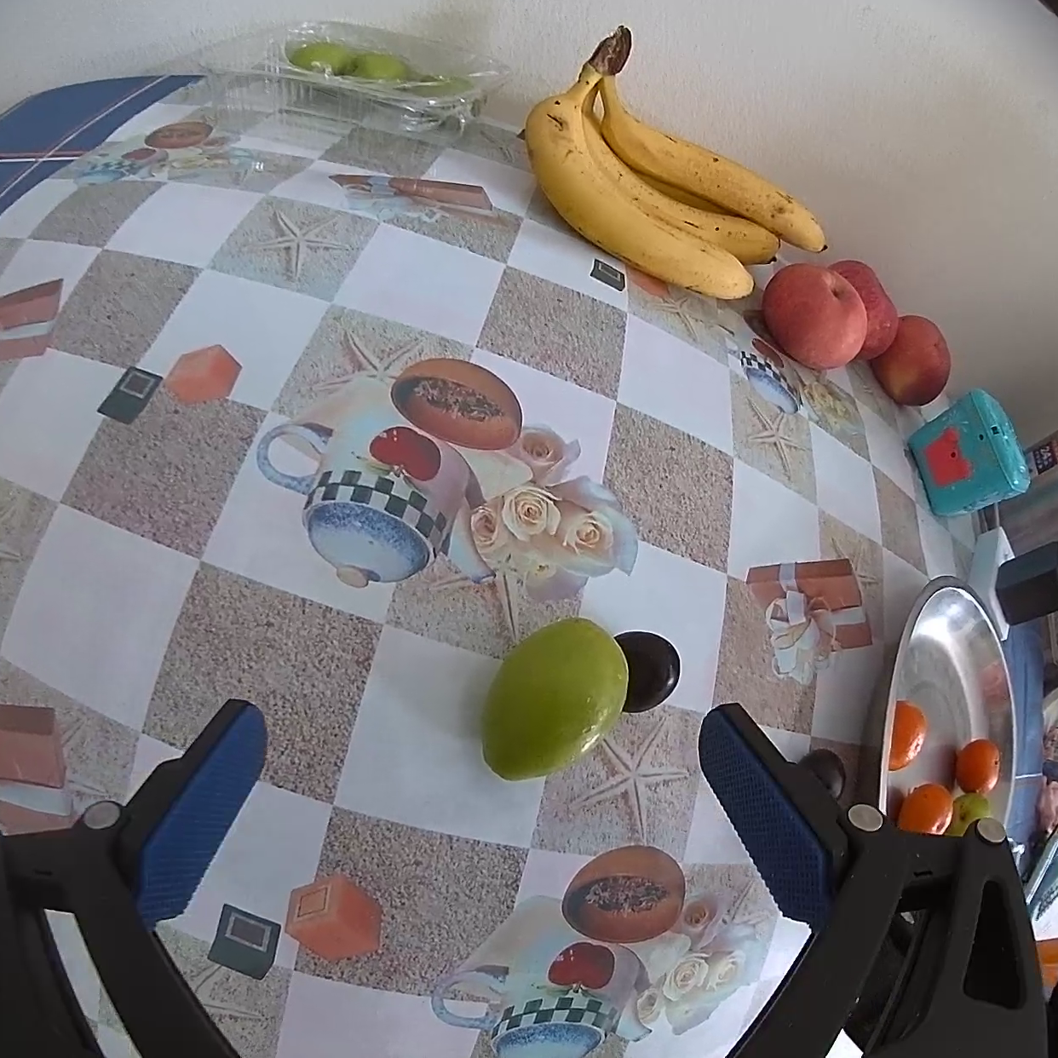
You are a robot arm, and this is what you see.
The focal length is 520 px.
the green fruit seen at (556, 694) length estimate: 2.1 inches.
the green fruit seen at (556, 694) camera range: 5.5 inches.
